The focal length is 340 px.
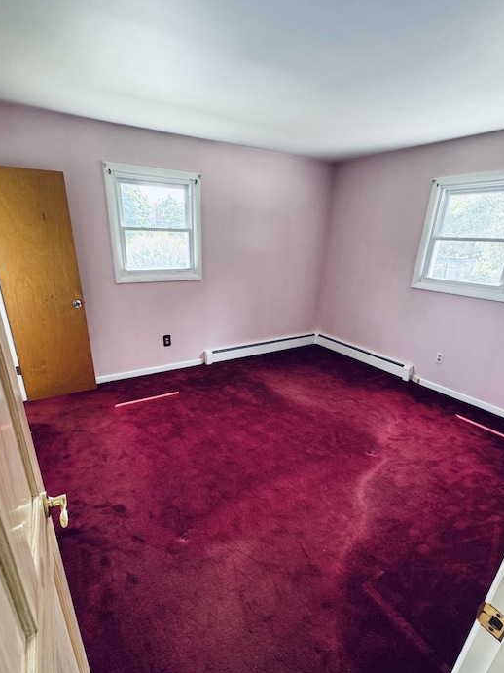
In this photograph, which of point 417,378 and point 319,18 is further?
point 417,378

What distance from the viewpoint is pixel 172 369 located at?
12.5ft

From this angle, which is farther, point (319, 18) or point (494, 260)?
point (494, 260)

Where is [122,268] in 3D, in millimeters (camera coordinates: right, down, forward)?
(-1249, -629, 3304)

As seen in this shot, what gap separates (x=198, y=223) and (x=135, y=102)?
1228 millimetres

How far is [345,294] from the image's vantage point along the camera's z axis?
450cm

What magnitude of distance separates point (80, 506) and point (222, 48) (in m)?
2.51

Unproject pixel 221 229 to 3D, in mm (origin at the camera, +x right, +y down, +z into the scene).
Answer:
(-339, -1130, 3809)

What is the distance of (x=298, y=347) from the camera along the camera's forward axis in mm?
4811

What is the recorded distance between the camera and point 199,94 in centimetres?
233

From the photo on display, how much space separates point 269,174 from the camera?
3993 millimetres

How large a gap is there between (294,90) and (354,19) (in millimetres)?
734

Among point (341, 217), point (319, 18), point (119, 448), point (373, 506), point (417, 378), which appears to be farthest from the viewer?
point (341, 217)

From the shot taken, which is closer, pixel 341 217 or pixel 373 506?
pixel 373 506

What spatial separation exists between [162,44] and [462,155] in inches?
107

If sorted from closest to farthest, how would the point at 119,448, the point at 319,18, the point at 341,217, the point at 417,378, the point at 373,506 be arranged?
the point at 319,18 < the point at 373,506 < the point at 119,448 < the point at 417,378 < the point at 341,217

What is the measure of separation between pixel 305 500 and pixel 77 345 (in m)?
2.43

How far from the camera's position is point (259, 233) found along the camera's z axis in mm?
4102

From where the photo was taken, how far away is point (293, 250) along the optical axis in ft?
14.6

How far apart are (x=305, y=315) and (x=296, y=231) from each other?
1109mm

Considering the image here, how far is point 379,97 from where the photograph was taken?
2316 millimetres

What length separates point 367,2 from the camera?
1.43 m

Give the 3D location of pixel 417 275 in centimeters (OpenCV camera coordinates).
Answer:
(172, -61, 367)
